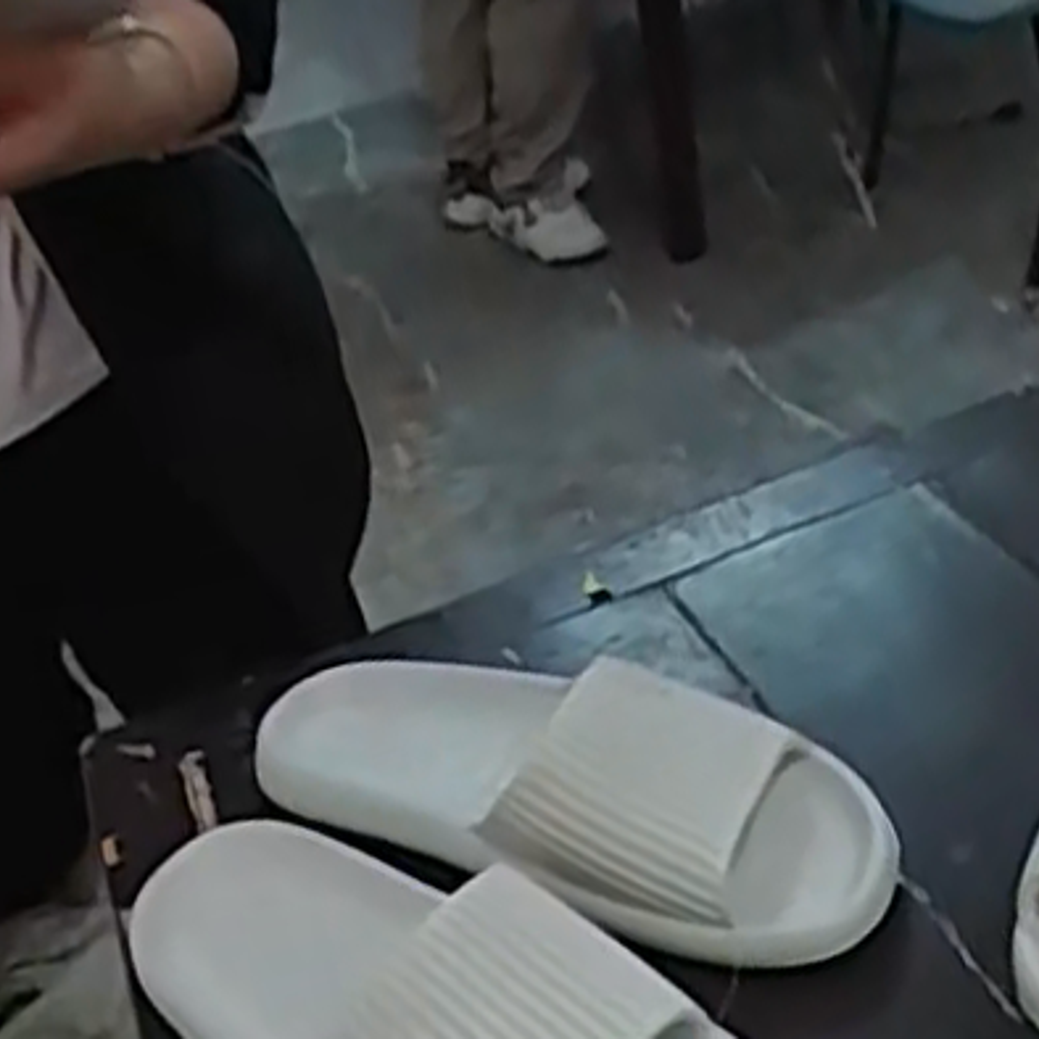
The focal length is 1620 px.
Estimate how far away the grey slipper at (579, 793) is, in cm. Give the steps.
Edge pixels: (295, 684), (891, 907)
Real size parallel to the image plane ≈ 23.8 cm
Apparent size = √((891 - 295)² + (907 - 684)²) = 636 px
Distance = focal length × real size / apparent size = 1620 × 23.8 / 636 = 60.6 cm
